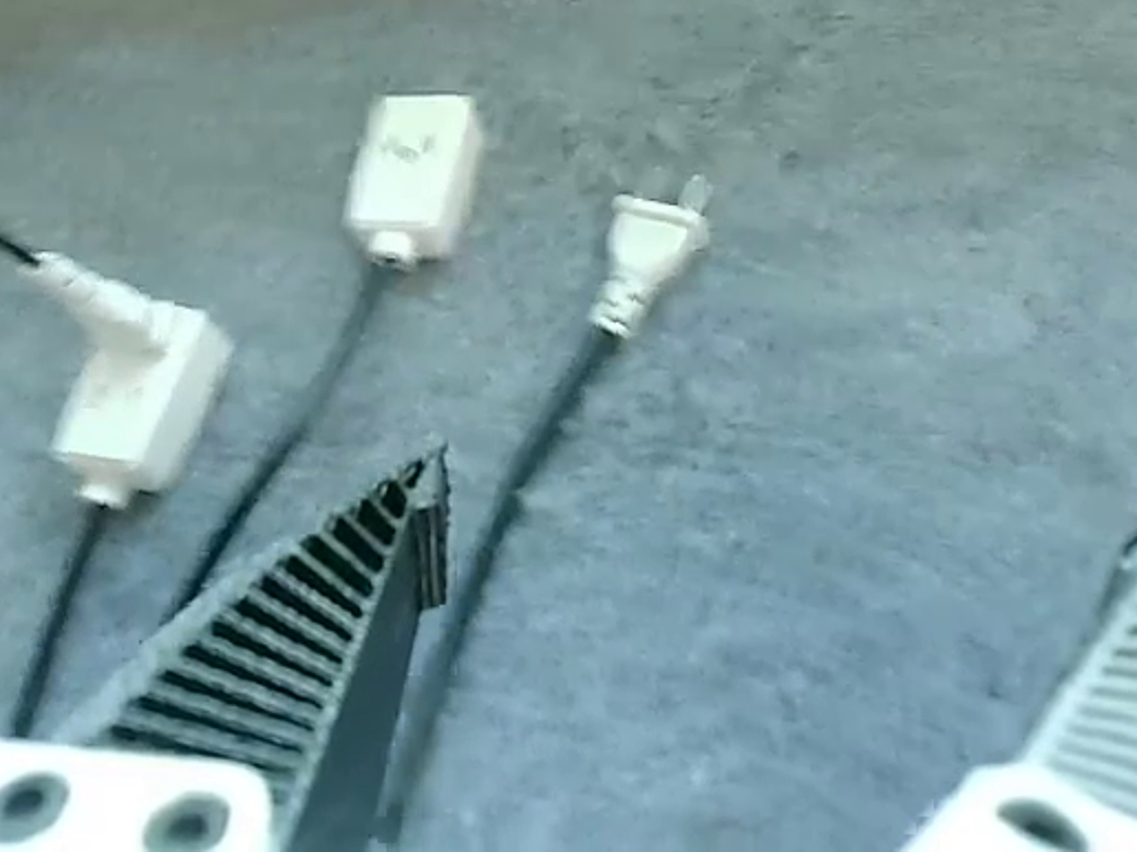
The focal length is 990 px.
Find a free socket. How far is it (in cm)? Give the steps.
Location: (409, 175)
Edge pixels: (354, 164), (472, 190)
Size in pixels = sqrt((472 - 354)^2 + (190 - 164)^2) = 121 px
Real size: about 3.5 cm
Distance = focal length * real size / size in pixels = 990 * 3.5 / 121 = 28.6 cm
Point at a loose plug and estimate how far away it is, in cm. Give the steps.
Location: (652, 241)
Edge pixels: (607, 247), (687, 263)
Size in pixels = sqrt((687 - 607)^2 + (263 - 247)^2) = 82 px
Real size: about 2.1 cm
Distance = focal length * real size / size in pixels = 990 * 2.1 / 82 = 25.4 cm
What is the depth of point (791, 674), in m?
0.202
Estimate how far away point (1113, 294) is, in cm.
23.2
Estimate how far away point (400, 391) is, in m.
0.260
